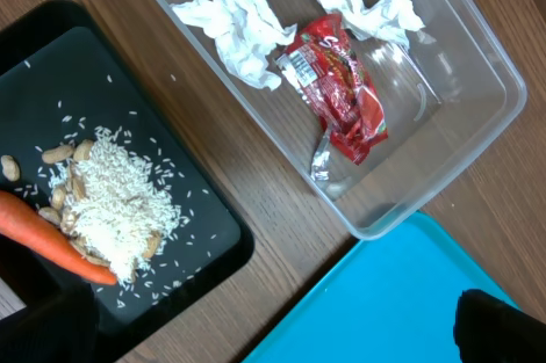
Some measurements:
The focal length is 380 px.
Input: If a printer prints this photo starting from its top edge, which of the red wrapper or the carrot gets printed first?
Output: The red wrapper.
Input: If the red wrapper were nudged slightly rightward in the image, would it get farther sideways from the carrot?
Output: Yes.
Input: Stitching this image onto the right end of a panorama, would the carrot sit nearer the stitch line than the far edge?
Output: Yes.
